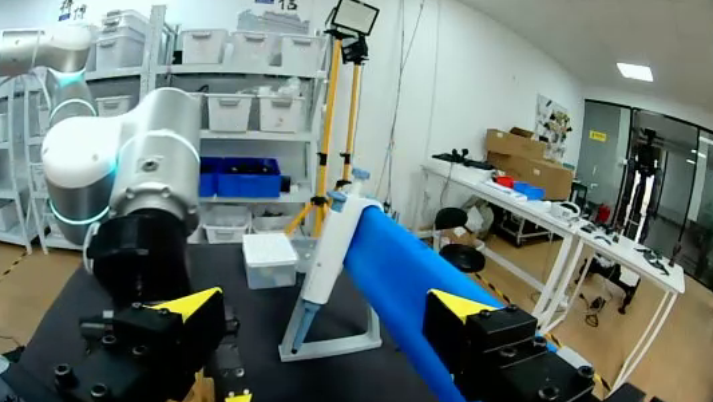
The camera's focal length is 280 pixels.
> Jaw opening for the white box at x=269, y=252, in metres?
About 0.107 m.
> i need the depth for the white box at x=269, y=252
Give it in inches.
About 22.3 in.
